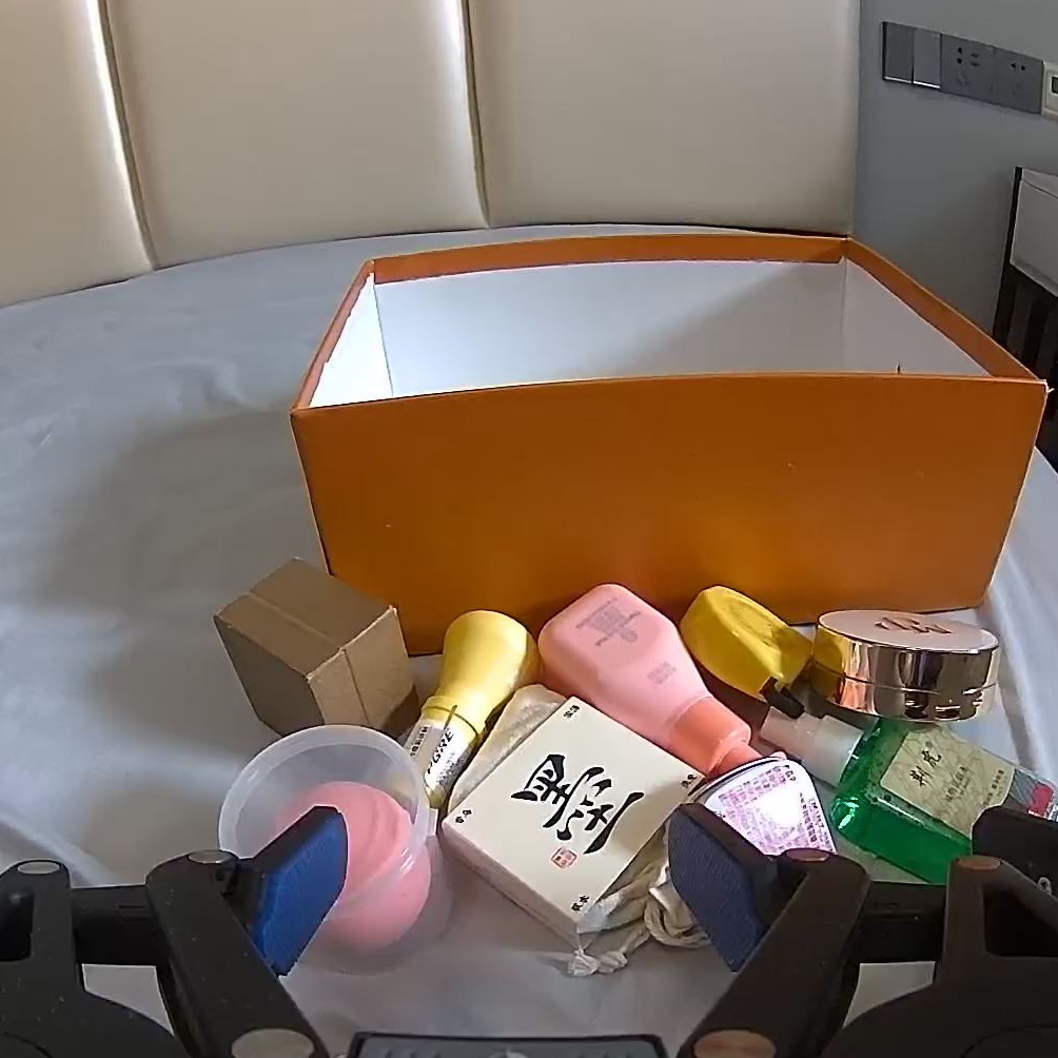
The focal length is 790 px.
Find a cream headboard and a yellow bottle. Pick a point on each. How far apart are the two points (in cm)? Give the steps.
Cream headboard: at (165, 98), depth: about 77.0 cm
Yellow bottle: at (733, 635), depth: about 28.4 cm
Difference across the image: about 85.8 cm
Depth difference = 77.0 - 28.4 = 48.6 cm
Straight-line distance = sqrt(difference across the image^2 + depth difference^2) = sqrt(85.8^2 + 48.6^2) = 98.6 cm
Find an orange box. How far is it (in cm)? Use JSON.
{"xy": [516, 426], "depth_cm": 26.6}
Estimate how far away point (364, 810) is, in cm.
23.2
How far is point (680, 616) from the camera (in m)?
0.327
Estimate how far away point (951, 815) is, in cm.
23.4
